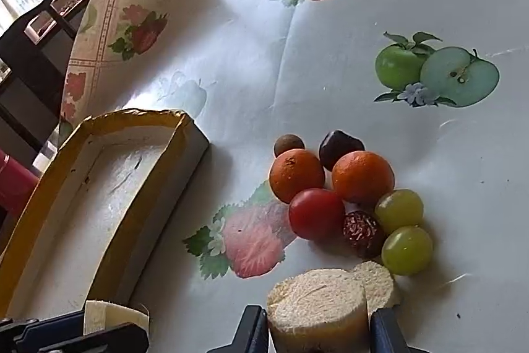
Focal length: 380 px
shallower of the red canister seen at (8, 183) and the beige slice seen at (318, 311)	the beige slice
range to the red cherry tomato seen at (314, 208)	8.4 inches
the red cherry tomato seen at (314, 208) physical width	1.3 inches
